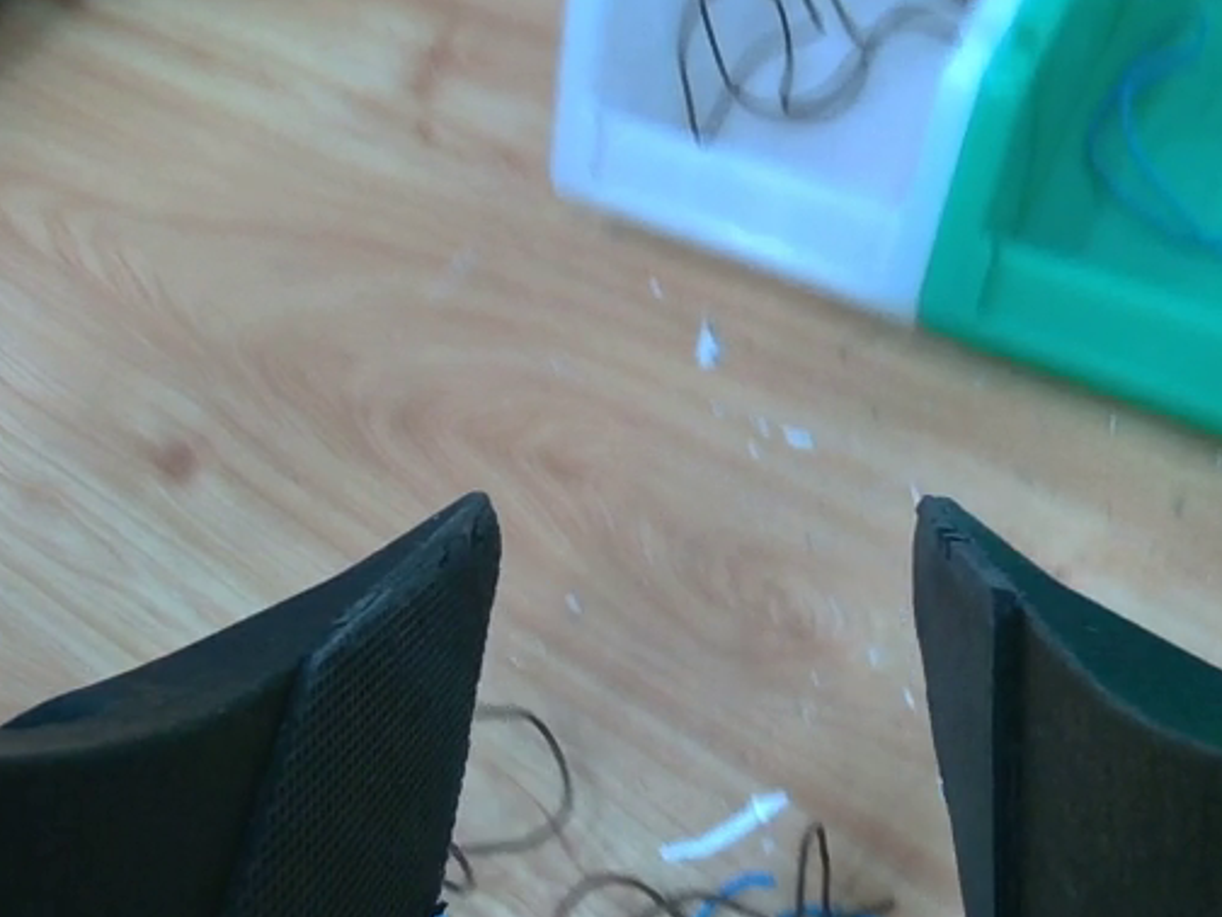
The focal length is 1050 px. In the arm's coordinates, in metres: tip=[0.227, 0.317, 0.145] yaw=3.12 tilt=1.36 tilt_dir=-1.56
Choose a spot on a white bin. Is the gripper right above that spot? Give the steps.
White bin: pixel (806, 195)
Where the gripper would land: (802, 714)
Gap right in the image: about 0.008 m
Gap up in the image: about 0.129 m
Image right, in the arm's axes = (cos(yaw), sin(yaw)) = (cos(3.12), sin(3.12)) = (-1.000, 0.022)
Image up, in the arm's axes = (-sin(yaw), cos(yaw)) = (-0.022, -1.000)
Move = gap right * image right + gap up * image up = 0.008 * (-1.000, 0.022) + 0.129 * (-0.022, -1.000) = (-0.011, -0.129) m
New position = tip + move = (0.227, 0.317) + (-0.011, -0.129) = (0.216, 0.188) m
Distance to move = sqrt((-0.011)^2 + (-0.129)^2) = 0.129 m
Lined up (within 0.02 m)? 0.129 >= 0.02, so no
